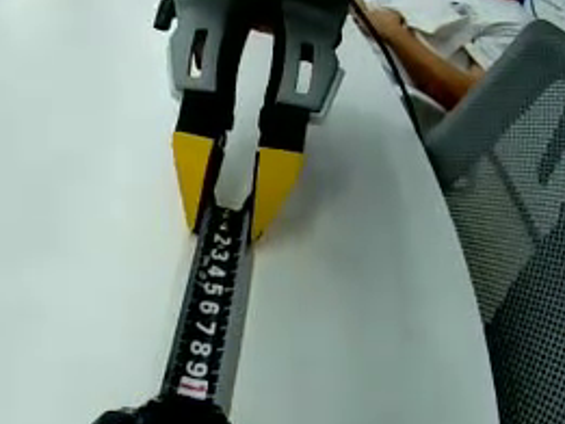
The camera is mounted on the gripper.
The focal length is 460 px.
Operator: What is the distance between the camera and pixel column 250, row 40, in centimetres? Return JSON.
Robot: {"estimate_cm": 48.2}
Operator: What is the distance between the camera and pixel column 72, row 113, in centimetres? Return JSON.
Robot: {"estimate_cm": 31.0}
Operator: What is the distance between the camera and pixel column 146, row 351, in centimetres? Return JSON.
Robot: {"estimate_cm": 17.7}
